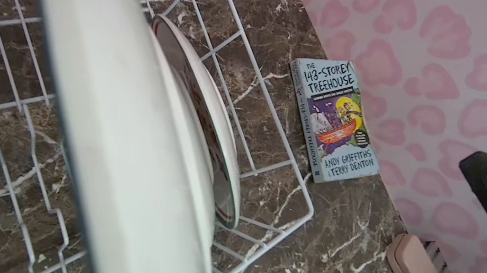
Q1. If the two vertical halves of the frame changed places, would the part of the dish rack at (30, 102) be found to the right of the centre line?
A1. Yes

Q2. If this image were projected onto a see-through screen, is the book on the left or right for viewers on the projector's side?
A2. Right

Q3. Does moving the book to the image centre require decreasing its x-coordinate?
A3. Yes

